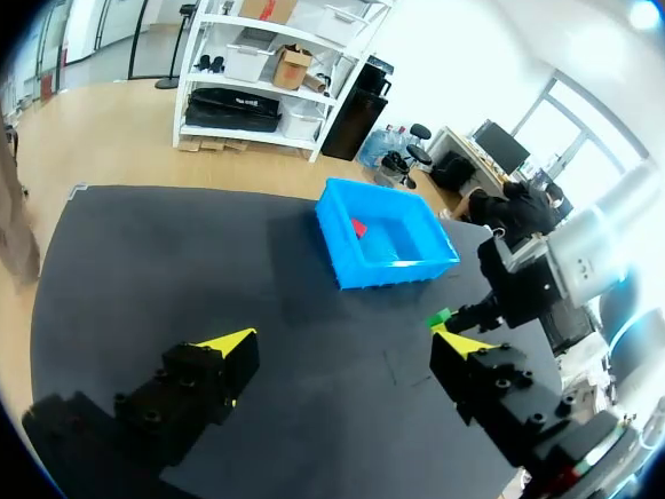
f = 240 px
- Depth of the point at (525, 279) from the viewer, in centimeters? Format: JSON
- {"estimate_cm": 20.1}
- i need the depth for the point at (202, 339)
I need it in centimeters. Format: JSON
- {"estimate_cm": 22.1}
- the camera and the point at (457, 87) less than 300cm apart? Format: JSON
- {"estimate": true}
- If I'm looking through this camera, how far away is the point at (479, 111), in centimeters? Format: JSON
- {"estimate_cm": 220.4}
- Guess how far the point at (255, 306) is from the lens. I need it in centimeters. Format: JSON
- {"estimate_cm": 27.3}
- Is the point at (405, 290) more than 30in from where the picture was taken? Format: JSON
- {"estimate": false}
